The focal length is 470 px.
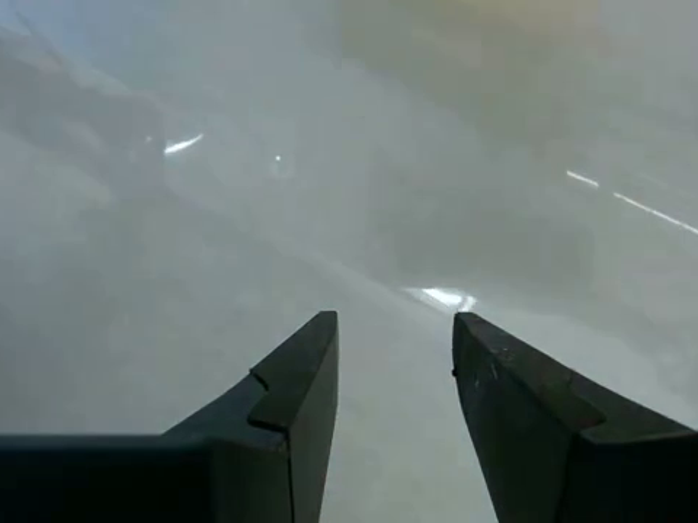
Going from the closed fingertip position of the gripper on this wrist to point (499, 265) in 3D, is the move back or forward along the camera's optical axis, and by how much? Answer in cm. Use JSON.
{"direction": "forward", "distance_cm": 12.7}

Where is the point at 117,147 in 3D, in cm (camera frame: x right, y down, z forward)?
(-14.2, -7.0, 29.3)

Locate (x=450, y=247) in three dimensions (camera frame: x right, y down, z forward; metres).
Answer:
(0.052, -0.007, 0.242)

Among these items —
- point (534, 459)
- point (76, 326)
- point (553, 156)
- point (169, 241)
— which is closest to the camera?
point (534, 459)

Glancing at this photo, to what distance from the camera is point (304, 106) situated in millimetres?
256

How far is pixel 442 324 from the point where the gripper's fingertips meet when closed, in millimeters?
143

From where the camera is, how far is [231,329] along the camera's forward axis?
11.10 inches

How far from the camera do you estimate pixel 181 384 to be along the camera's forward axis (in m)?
0.296

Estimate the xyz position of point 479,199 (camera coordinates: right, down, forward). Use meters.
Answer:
(0.065, -0.031, 0.235)

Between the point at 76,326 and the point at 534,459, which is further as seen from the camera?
the point at 76,326

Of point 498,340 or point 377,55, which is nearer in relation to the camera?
point 498,340

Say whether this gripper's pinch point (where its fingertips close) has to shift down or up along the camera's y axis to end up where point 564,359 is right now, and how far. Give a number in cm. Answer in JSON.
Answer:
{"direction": "down", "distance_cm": 3.0}

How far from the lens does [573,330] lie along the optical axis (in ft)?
0.751

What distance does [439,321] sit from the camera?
247 millimetres

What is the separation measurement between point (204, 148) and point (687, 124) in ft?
0.806

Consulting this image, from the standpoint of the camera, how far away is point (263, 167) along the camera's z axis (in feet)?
0.873

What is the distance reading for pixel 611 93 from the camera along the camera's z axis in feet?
0.702

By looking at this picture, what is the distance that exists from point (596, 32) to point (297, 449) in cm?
23.4

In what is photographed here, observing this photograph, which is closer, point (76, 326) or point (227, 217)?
point (227, 217)

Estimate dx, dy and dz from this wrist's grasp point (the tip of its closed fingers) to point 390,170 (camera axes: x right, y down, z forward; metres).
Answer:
(0.008, -0.066, 0.138)

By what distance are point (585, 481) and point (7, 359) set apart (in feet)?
1.273

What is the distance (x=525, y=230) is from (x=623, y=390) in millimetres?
91

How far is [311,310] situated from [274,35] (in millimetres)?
152

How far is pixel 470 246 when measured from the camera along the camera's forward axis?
23.9 cm

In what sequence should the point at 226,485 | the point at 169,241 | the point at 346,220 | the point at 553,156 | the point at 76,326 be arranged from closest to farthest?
the point at 226,485 → the point at 553,156 → the point at 346,220 → the point at 169,241 → the point at 76,326

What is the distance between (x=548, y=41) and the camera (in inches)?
8.63

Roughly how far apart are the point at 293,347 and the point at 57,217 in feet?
0.953
